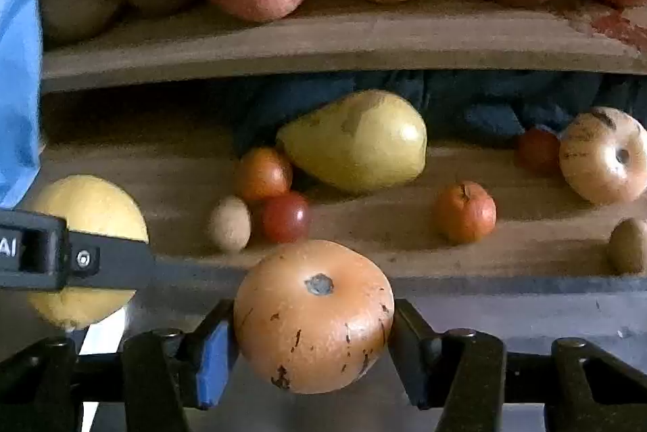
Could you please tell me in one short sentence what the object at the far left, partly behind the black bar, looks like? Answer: It is a round yellow fruit that looks like a lemon or grapefruit.
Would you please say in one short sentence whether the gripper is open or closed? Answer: The gripper is closed around an object, with its fingers held apart by it.
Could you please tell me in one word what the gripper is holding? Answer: Fruit
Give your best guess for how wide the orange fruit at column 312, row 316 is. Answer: 0.041 m.
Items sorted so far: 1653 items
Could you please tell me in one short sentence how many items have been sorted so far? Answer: So far, 1653 items have been sorted.
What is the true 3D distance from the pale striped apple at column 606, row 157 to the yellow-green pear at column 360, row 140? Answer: 0.121 m.
